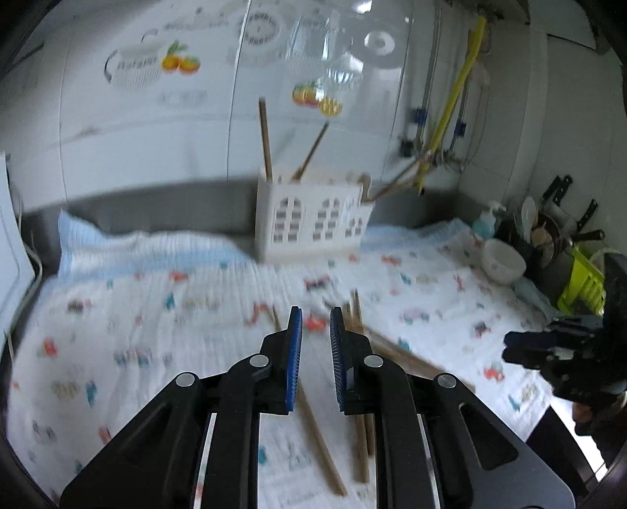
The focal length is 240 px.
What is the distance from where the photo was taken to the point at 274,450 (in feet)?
0.511

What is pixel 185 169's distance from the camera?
0.341m

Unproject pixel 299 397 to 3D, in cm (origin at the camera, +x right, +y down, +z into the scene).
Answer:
(-1.6, 14.2, 20.8)

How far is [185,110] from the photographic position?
0.945 ft

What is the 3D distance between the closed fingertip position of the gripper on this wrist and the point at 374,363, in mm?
58

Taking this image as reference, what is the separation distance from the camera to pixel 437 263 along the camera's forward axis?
1.547 feet

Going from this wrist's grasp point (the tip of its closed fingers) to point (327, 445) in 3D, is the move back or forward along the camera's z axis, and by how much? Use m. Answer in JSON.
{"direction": "forward", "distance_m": 0.037}

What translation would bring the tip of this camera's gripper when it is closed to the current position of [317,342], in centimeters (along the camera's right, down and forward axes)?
(0.2, 7.0, 13.9)

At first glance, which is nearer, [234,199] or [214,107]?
[214,107]

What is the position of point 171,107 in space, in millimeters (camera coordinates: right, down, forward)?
(-223, -226, 274)

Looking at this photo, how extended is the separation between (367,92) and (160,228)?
1.496 ft

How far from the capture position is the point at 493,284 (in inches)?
16.98

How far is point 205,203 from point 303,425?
35.3cm

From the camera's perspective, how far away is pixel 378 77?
37.5 cm

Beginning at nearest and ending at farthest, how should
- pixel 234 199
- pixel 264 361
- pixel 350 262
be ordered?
1. pixel 264 361
2. pixel 234 199
3. pixel 350 262

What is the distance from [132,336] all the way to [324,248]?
12.42 inches

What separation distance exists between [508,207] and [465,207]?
14.2 cm

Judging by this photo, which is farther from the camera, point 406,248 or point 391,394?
point 406,248

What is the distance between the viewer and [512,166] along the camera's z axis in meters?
0.461

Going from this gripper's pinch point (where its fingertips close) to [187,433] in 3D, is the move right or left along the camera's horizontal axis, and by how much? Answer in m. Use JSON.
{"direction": "left", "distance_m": 0.035}

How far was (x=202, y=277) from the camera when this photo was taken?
12.95 inches

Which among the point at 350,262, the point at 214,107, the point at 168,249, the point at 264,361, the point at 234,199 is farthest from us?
the point at 350,262

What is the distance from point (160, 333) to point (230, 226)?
231 millimetres

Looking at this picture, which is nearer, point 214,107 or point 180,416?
point 180,416

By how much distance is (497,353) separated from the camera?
0.269 metres

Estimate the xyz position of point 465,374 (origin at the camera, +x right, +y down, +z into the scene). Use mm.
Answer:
(196, 159, 242)

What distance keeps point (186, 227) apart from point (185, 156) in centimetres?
12.1
